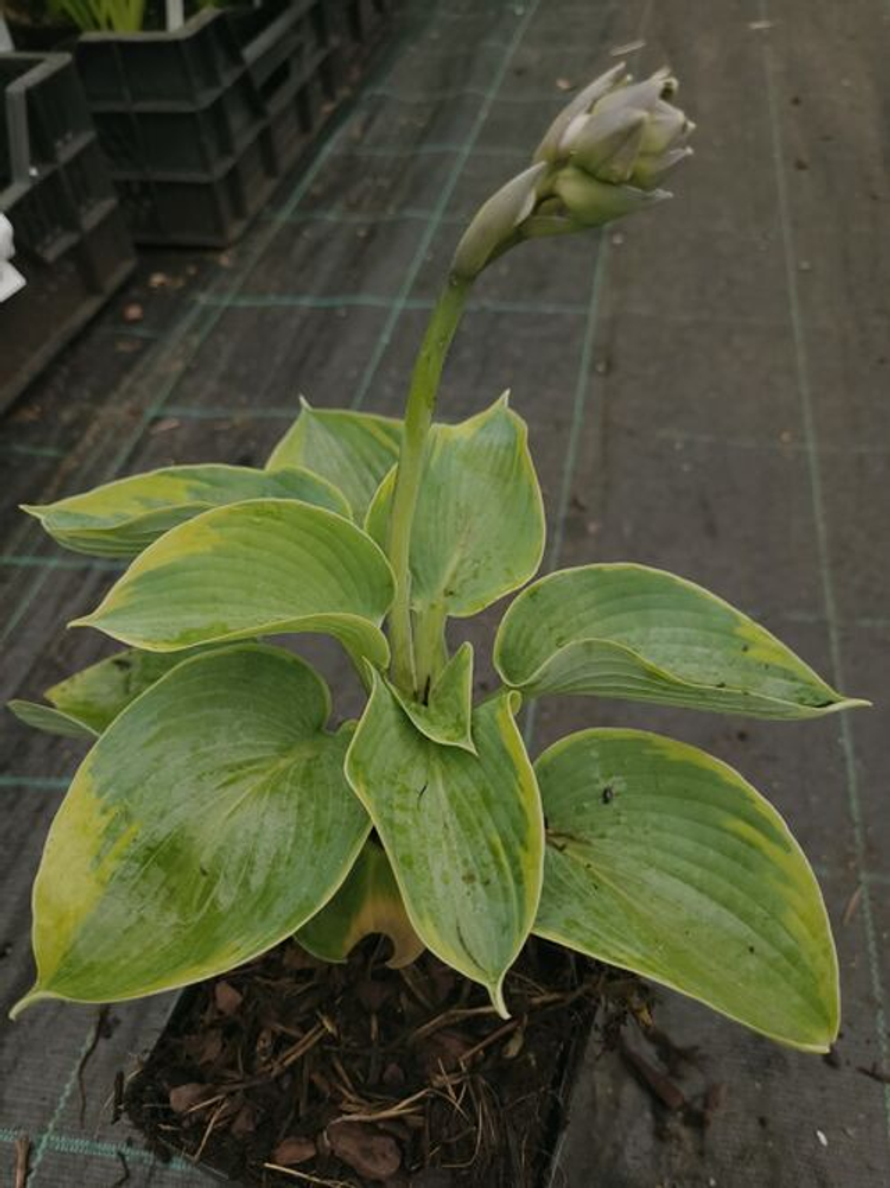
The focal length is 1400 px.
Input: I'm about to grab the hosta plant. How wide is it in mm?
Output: 353
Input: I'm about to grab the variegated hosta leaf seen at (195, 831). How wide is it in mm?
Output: 117
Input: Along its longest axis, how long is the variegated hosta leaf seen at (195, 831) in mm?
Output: 193
